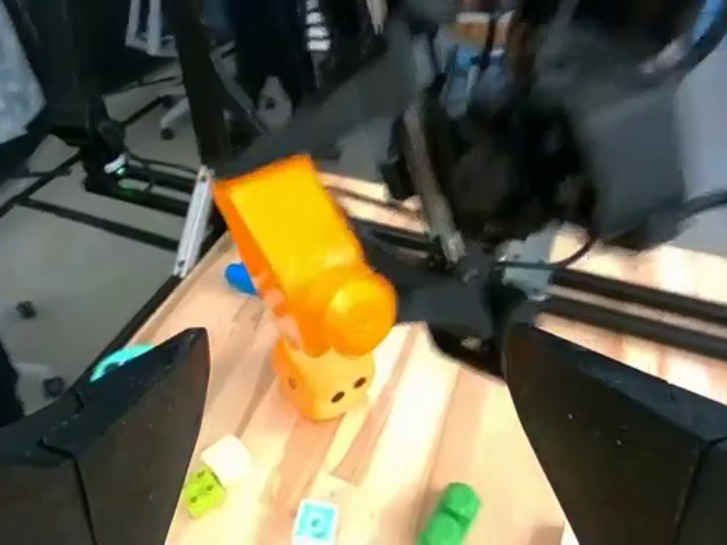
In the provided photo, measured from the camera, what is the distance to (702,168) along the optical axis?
2.495m

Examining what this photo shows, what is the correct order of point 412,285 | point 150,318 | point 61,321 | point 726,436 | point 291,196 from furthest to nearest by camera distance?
1. point 61,321
2. point 150,318
3. point 412,285
4. point 291,196
5. point 726,436

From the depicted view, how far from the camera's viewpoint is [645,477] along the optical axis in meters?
0.071

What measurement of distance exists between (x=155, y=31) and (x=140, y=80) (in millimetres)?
1079

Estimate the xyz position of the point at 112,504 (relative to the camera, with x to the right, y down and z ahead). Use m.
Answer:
(-0.034, 0.031, 0.063)

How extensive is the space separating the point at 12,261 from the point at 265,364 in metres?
1.831

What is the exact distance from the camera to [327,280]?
6.10 inches

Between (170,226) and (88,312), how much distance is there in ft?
1.706

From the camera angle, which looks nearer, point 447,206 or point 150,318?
point 447,206

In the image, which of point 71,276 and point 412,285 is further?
point 71,276

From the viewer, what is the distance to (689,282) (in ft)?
2.179

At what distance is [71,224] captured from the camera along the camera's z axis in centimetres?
202.6

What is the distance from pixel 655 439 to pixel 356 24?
0.617 ft

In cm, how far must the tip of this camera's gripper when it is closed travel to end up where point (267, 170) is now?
8.3

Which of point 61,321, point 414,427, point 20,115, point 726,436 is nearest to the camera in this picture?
point 726,436

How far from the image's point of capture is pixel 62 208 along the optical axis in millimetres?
2104

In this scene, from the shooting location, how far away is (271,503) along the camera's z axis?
44.5cm

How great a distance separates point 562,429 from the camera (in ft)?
0.293

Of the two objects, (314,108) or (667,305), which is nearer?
(314,108)

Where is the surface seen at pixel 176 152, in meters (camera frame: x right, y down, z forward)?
(-0.979, -0.628, 2.500)

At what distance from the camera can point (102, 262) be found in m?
1.859

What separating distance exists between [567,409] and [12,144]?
276.6 centimetres

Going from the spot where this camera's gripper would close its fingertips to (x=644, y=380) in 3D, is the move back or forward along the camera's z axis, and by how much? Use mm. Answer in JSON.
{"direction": "back", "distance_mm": 27}

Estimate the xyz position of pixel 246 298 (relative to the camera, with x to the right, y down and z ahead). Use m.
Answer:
(-0.152, 0.034, 0.626)

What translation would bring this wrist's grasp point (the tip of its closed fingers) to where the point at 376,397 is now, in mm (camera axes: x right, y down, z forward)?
(11, 115, 420)

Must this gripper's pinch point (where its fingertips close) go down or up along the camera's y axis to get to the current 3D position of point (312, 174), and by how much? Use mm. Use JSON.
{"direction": "up", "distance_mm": 52}

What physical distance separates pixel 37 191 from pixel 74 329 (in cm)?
98.3
